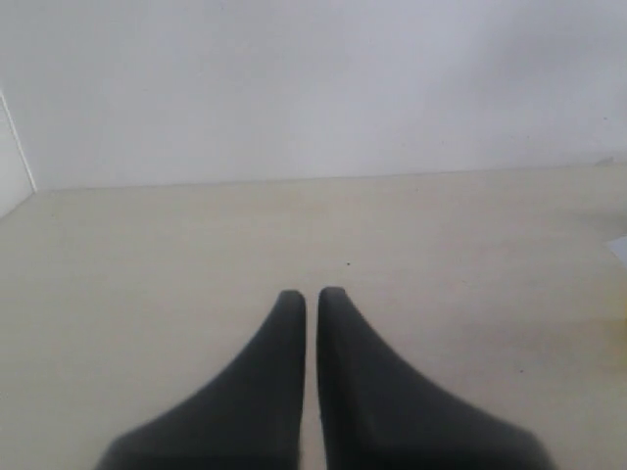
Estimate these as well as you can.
Length of the straight line joining pixel (x=404, y=46) and pixel (x=447, y=354) (meters)? Roughly is fine. Answer in JSON.
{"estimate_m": 0.37}
Which object lies further away from the lens, pixel (x=124, y=357) or pixel (x=411, y=241)? Answer in JSON.
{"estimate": "pixel (x=411, y=241)"}
So how far away from us is pixel (x=447, y=354) in this picture (meters)? Roughly is fine. Answer in JSON.
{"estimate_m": 0.38}
Depth to pixel (x=404, y=46), please. Give it in meters. Roughly is fine. Answer in JSON.
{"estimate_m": 0.59}
Where along the depth axis is pixel (x=92, y=260), counting from the camera (meters)? Roughly is fine. Answer in JSON.
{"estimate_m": 0.51}
Could you check if pixel (x=609, y=22) is closer to the camera than 0.4 m? Answer in JSON.
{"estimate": false}
